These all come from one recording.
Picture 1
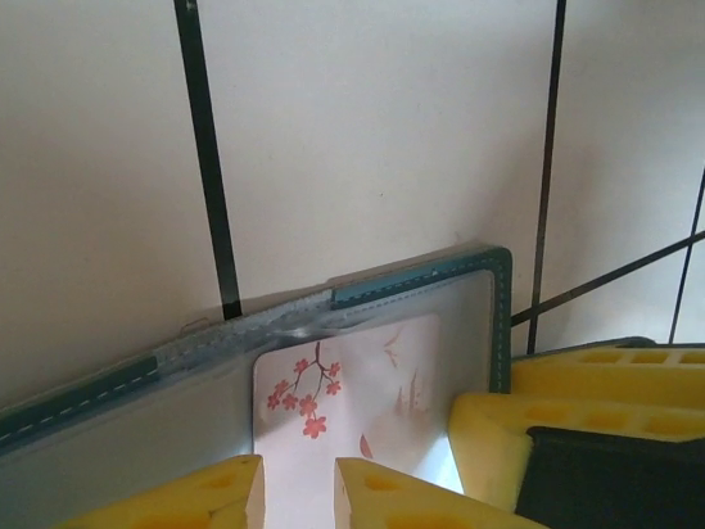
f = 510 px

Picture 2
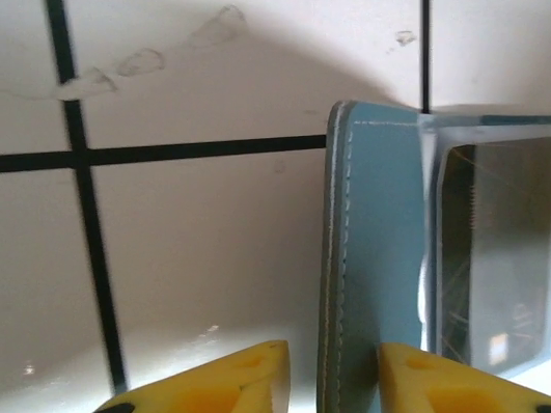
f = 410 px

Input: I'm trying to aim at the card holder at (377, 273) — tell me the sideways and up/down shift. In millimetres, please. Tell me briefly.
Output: 10 millimetres right and 17 millimetres up, then it's aligned.
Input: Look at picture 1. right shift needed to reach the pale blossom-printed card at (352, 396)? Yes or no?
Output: Yes.
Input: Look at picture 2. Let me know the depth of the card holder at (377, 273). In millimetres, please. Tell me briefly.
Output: Roughly 96 millimetres.
